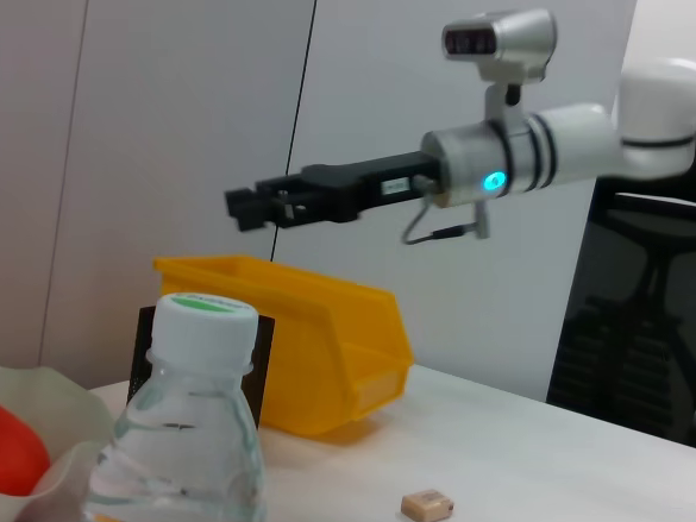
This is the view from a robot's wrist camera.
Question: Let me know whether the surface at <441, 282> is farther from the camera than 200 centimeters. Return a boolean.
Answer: false

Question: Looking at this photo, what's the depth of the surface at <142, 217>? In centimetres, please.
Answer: 73.1

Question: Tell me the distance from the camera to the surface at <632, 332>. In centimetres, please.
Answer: 171.9

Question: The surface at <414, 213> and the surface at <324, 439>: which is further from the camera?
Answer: surface at <414, 213>

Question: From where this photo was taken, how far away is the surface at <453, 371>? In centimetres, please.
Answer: 94.1

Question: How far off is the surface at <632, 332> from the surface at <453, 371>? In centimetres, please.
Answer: 94.3

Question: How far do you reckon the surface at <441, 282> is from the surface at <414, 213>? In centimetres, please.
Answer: 9.6

